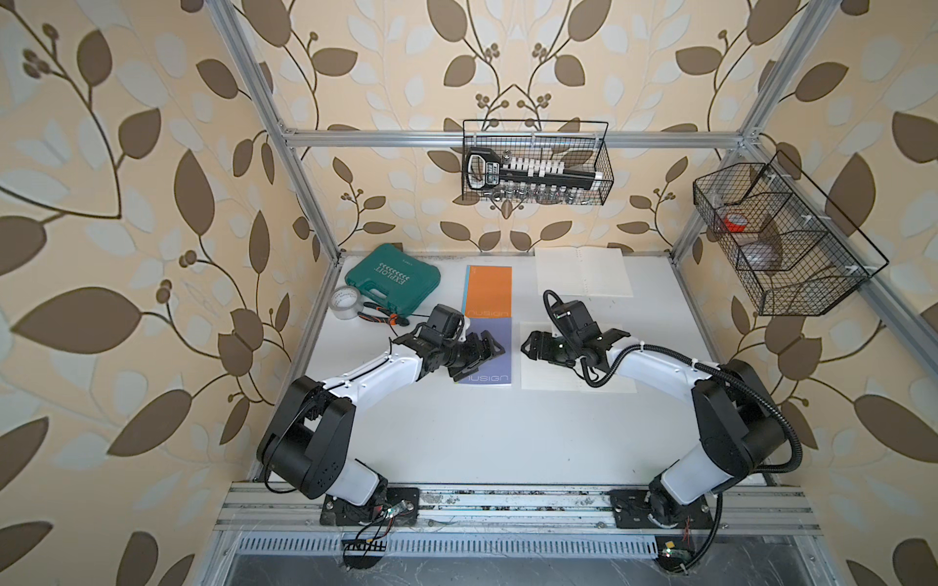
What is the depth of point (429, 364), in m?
0.65
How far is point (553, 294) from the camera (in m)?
0.81
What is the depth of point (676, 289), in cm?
114.1
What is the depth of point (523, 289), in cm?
113.2
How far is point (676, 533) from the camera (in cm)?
72.4
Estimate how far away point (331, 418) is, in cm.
44.4
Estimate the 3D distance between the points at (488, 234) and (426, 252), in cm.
23.3
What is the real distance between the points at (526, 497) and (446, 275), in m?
0.68
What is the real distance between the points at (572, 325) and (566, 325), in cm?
1.5
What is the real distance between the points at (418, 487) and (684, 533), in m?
0.55
